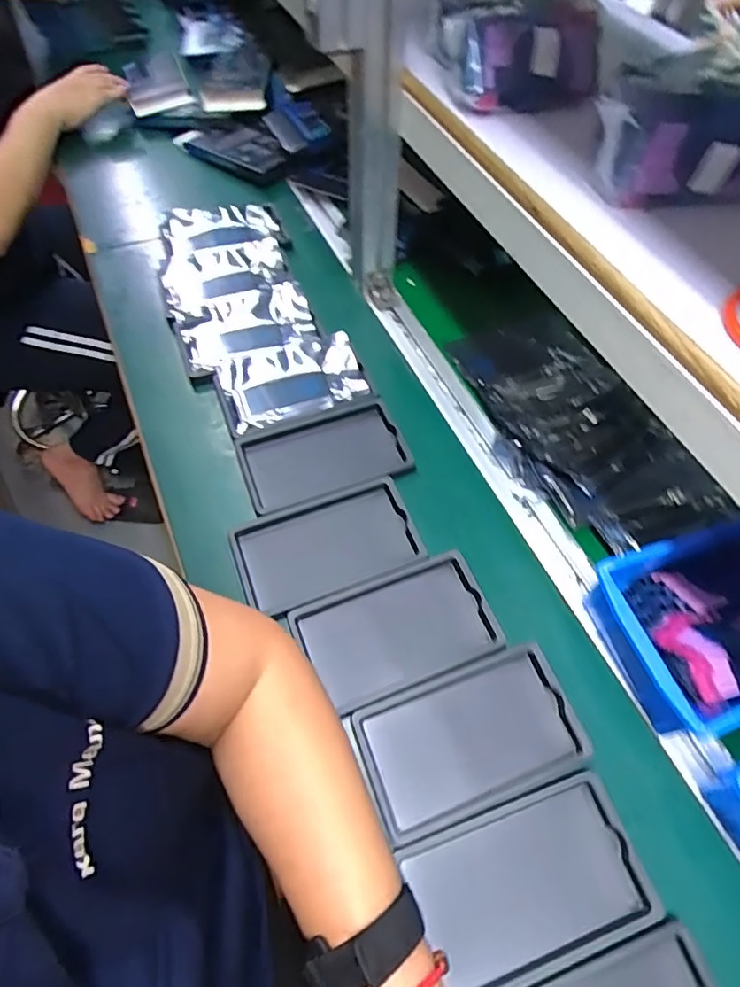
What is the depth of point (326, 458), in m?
0.539
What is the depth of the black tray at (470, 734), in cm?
41.7
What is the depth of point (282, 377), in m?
0.583
